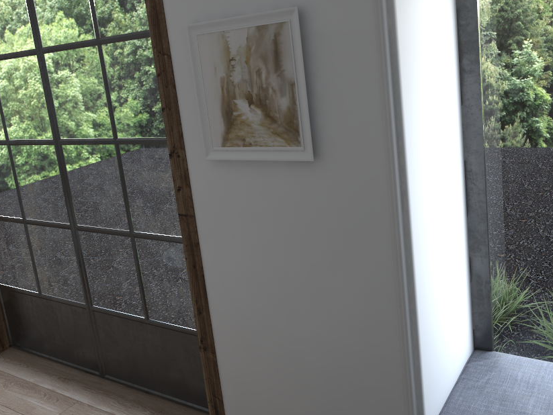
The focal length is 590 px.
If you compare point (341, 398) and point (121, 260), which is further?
point (121, 260)

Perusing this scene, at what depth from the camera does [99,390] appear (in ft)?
9.91

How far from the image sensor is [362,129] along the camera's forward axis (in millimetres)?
1767

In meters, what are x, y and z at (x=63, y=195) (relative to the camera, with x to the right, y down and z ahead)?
(-1.05, -0.06, 2.85)

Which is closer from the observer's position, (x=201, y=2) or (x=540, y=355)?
(x=201, y=2)

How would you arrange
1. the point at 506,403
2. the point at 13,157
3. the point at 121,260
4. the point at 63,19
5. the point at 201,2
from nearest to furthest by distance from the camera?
1. the point at 201,2
2. the point at 506,403
3. the point at 63,19
4. the point at 121,260
5. the point at 13,157

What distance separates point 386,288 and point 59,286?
1.92 metres

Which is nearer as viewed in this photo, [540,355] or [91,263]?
[540,355]

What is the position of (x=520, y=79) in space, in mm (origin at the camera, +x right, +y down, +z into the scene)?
(825, -437, 2065)

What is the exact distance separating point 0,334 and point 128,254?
1.35m

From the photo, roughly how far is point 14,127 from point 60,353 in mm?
1282

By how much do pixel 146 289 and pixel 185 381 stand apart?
46 centimetres

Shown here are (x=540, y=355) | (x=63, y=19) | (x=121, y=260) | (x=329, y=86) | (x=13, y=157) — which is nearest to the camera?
(x=329, y=86)

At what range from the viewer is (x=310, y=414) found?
2.22 m

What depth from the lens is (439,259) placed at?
2042 mm

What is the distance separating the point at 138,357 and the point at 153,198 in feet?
2.86

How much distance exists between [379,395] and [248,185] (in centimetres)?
81

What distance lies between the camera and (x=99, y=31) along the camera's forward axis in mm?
2402

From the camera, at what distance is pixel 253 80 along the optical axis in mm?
1886

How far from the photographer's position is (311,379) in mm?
2168

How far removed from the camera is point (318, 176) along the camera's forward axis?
189cm

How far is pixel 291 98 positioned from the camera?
1.83m

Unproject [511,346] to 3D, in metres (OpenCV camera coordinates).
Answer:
(0.89, 0.53, 2.39)
